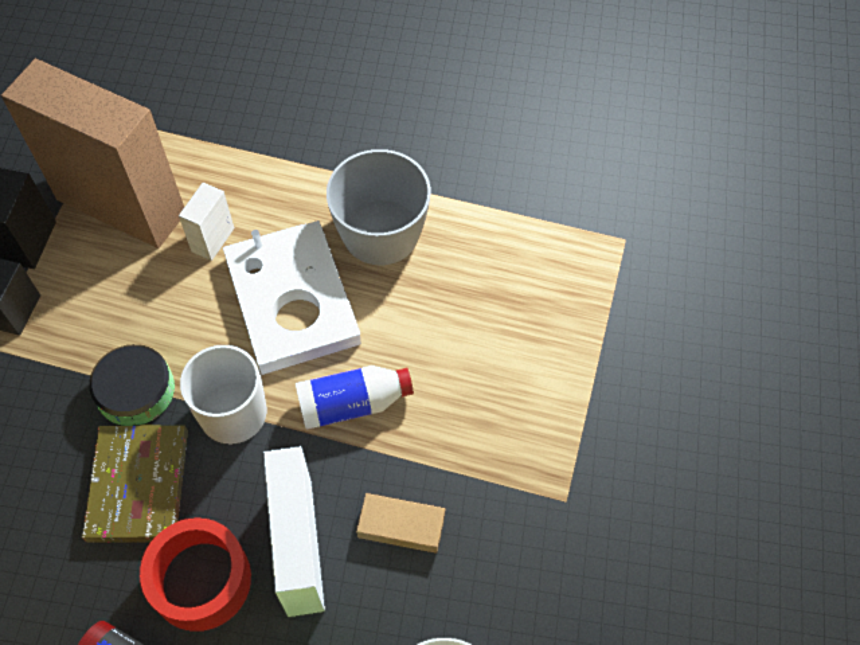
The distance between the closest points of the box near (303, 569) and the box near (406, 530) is 4.1cm.
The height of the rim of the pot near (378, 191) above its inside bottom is 8.0cm.
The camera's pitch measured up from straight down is 28 deg.
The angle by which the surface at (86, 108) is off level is 0 deg.
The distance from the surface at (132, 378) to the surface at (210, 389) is 8.2cm.
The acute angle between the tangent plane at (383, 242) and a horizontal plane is 84 deg.
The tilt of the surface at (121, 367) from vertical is 90 deg.
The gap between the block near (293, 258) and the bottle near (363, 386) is 3.7cm.
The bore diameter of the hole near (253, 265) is 2.3cm.
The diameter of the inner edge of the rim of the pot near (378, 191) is 11.1cm.
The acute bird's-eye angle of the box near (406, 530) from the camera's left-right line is 11 deg.
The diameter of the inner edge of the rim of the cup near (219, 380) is 7.4cm.
